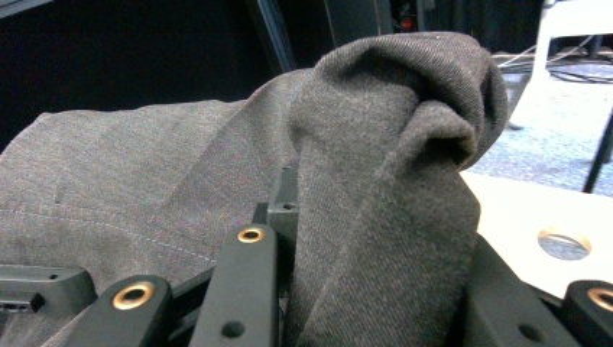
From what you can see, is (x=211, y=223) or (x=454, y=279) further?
(x=211, y=223)

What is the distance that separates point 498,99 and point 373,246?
0.205 ft

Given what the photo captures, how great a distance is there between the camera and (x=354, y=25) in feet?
4.461

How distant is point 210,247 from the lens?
0.110 meters

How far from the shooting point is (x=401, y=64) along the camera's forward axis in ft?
0.238

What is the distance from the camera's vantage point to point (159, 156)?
149 mm

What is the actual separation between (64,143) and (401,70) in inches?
6.81

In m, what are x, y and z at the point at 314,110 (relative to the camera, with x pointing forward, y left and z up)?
(0.077, -0.002, 0.015)

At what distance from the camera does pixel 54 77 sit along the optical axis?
90.7 cm

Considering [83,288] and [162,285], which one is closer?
[162,285]

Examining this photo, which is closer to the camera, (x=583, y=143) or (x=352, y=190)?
(x=352, y=190)

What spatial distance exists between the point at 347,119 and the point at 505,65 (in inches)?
82.37

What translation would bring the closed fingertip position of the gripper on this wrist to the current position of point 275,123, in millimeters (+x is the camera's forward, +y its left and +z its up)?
(26, 22, 28)

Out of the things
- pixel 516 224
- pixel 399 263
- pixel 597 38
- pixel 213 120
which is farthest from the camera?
pixel 597 38

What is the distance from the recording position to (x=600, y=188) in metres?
0.984

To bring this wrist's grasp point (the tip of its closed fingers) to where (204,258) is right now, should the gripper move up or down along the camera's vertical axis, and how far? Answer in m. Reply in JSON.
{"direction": "down", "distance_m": 0.023}

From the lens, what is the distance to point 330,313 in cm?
6.2

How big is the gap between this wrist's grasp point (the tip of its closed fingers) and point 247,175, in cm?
3.7

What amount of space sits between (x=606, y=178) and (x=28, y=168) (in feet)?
4.590

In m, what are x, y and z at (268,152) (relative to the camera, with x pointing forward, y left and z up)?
(0.131, 0.016, 0.009)

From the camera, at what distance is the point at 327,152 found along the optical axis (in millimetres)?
74

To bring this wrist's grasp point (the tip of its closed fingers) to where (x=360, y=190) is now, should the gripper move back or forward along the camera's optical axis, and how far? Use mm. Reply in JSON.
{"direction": "back", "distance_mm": 45}

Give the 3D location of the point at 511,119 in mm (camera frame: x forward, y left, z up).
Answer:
(1402, -921, 242)

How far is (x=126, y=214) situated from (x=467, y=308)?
130 mm

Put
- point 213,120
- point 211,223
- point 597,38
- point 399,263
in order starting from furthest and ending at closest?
point 597,38 > point 213,120 > point 211,223 > point 399,263

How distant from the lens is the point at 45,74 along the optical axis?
0.890 metres
